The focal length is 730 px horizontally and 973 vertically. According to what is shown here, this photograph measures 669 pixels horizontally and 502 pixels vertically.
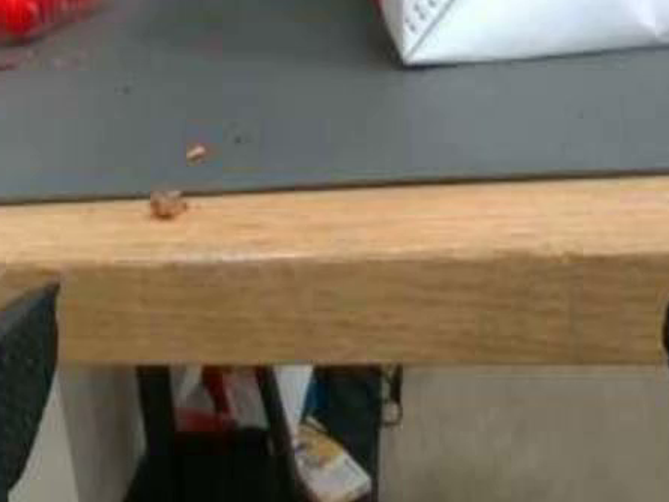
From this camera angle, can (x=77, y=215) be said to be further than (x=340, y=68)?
No

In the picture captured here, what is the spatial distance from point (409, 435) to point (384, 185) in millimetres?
1337

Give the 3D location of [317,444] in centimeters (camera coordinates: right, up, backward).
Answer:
(-3.1, -25.6, -127.3)

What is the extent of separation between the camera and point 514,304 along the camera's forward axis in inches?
6.51

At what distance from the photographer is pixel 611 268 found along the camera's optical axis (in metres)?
0.161

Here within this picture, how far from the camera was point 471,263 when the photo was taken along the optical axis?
0.165 meters

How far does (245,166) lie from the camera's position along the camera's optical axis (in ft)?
0.719

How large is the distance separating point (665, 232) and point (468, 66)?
0.469ft

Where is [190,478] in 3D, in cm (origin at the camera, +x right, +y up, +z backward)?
(-26.3, -31.1, -130.1)

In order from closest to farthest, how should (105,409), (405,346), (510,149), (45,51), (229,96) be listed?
(405,346) → (510,149) → (229,96) → (45,51) → (105,409)

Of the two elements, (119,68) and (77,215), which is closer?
(77,215)

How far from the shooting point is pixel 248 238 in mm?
179

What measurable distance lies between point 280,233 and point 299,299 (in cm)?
1.5

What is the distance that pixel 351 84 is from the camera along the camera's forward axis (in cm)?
28.5

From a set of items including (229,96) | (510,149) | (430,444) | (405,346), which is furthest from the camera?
(430,444)

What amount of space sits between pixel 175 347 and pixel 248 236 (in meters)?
0.027

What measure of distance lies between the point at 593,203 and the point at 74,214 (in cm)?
13.7

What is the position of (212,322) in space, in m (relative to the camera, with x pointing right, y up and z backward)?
(-0.030, -0.013, -0.175)

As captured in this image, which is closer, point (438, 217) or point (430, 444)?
point (438, 217)

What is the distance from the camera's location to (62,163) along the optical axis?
23.4cm

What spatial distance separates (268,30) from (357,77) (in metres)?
0.114

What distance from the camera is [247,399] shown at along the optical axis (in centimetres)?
140.2

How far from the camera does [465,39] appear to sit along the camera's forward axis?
0.295 meters
